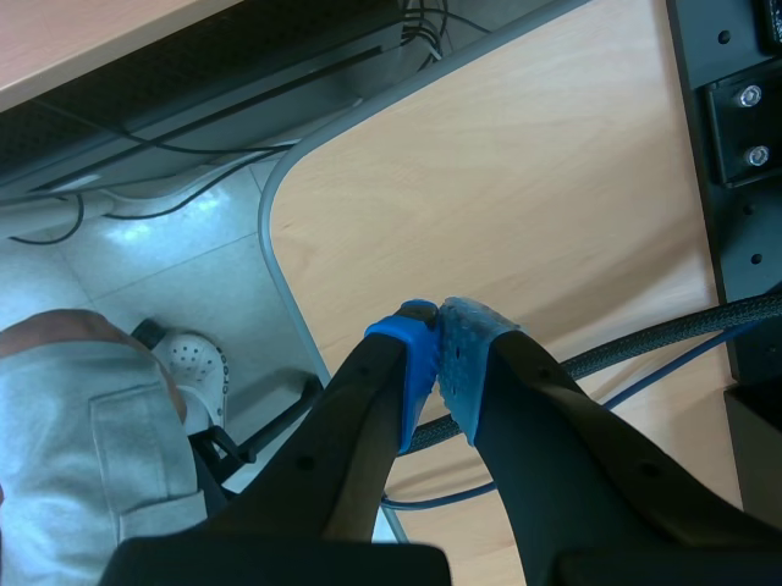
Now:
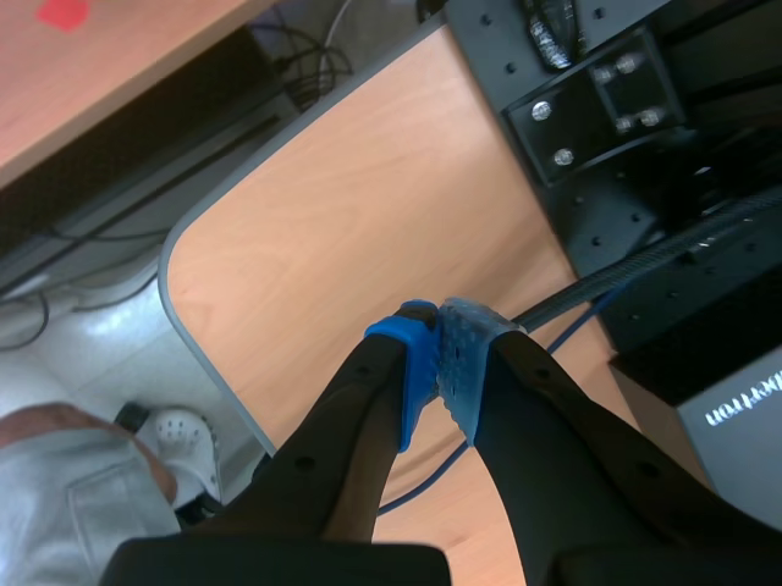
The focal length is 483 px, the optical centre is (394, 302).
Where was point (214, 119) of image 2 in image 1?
[322, 37]
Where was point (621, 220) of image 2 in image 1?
out of view
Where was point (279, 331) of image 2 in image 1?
[381, 290]
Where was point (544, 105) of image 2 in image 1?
[753, 90]
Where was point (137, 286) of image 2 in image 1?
[175, 203]
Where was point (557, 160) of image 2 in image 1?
[748, 158]
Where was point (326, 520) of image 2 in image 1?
on the gripper
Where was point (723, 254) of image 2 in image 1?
out of view
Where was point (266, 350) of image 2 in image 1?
[363, 308]
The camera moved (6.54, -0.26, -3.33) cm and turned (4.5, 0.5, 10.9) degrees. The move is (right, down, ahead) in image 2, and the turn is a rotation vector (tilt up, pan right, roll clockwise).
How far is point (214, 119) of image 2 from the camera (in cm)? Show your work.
Match in image 1: (322, 37)
Lens distortion: small
With the camera's turn undone = (322, 37) rotated by (-4.5, -0.5, -10.9) degrees = (277, 102)
Disparity in x = 277 - 214 = 63 px
Pixels from centre = 277 - 394 = -117 px
Depth = (focal length * move right - pixels from centre * move ahead) / disparity = (483 * 6.54 - (-117) * (-3.33)) / 63 = (3158.82 - 389.61) / 63 = 2769.21 / 63 = 44.0 cm
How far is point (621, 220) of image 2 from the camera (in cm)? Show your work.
Match in image 1: out of view, so can't triangulate
Depth ≈ 30.0 cm
